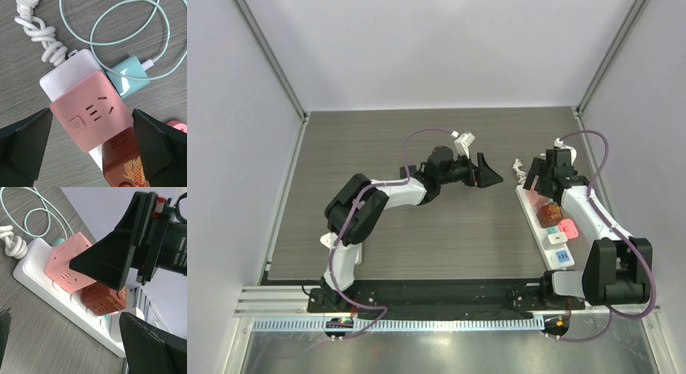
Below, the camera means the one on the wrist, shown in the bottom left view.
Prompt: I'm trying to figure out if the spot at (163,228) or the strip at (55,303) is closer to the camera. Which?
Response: the spot at (163,228)

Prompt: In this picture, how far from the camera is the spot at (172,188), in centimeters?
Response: 47.8 cm

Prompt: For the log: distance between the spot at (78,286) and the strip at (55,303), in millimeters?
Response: 45 mm

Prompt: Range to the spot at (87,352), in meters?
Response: 0.353 m

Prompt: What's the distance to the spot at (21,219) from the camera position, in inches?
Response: 13.1 in

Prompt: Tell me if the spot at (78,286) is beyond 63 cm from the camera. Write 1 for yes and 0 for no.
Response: 0

